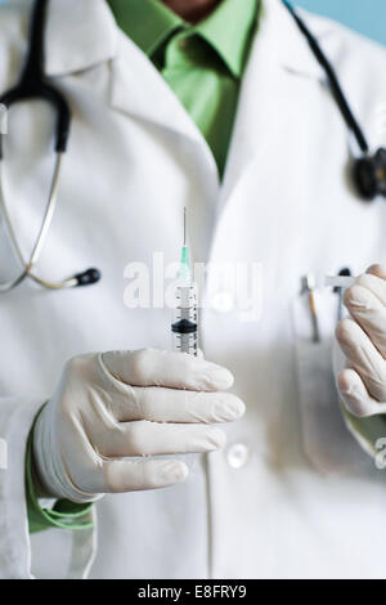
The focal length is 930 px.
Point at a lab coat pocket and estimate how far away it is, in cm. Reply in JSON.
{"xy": [322, 389], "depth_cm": 69.8}
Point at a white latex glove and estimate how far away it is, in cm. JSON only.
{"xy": [129, 421], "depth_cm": 60.7}
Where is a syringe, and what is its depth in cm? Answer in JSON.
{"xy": [185, 305], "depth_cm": 59.7}
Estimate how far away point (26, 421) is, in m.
0.653
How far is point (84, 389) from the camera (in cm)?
61.1
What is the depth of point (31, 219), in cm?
70.1
